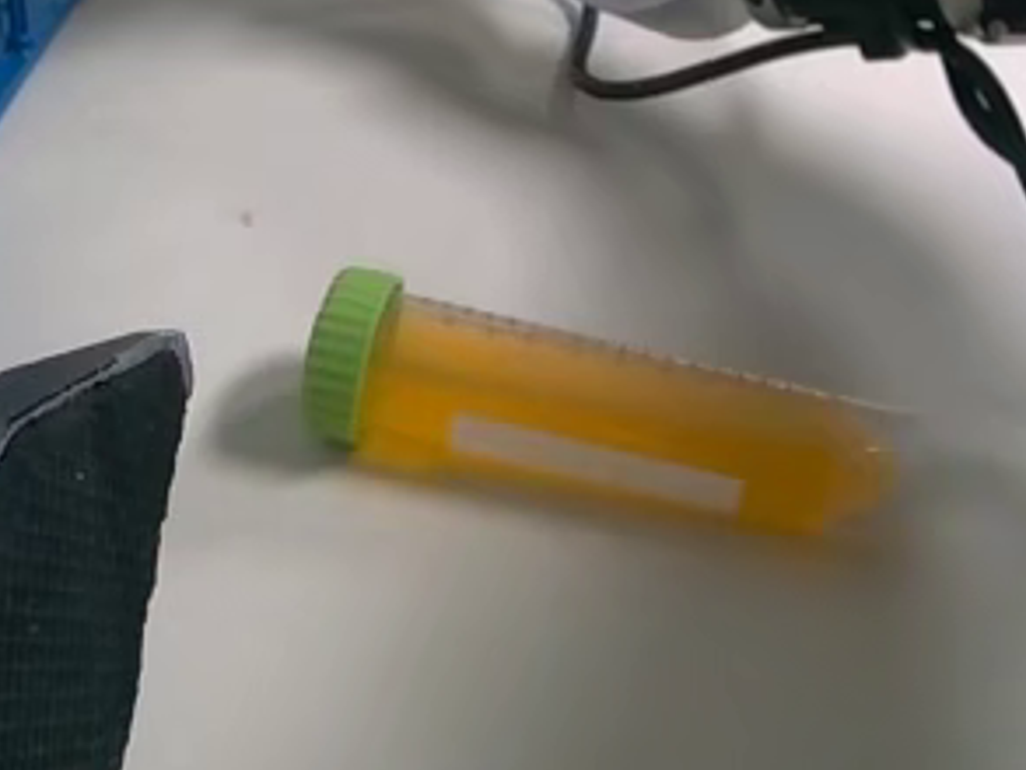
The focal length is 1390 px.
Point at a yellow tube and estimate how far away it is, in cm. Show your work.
Location: (421, 386)
Edges: (311, 351), (875, 506)
Size in the image = √((875 − 311)² + (506 − 351)²) = 585 px
Physical size ≈ 10.9 cm
Distance from the camera = focal length × physical size / size in the image = 1390 × 10.9 / 585 = 25.9 cm
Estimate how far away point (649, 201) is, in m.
0.352
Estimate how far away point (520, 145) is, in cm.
36.5
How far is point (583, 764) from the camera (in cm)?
22.1
